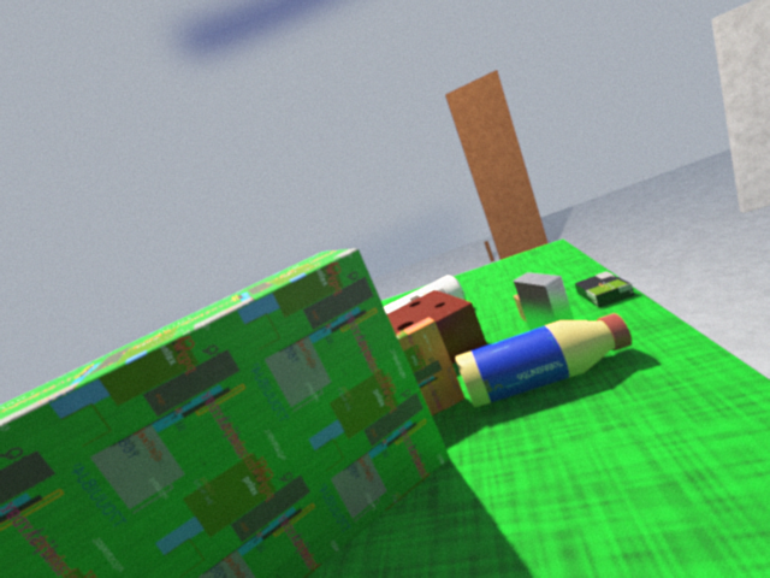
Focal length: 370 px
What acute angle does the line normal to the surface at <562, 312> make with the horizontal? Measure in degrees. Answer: 0 degrees
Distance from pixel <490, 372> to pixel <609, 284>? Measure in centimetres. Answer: 20.7 centimetres
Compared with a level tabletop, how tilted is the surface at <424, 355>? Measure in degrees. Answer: 90 degrees
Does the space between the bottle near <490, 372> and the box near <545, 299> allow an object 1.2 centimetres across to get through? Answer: yes
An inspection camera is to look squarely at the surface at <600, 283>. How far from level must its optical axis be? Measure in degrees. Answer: 90 degrees
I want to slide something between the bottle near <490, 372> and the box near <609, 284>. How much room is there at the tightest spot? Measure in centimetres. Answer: 8.1 centimetres
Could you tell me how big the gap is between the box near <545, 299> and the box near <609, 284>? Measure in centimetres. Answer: 4.9 centimetres
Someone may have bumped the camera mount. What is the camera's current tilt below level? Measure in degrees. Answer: 15 degrees
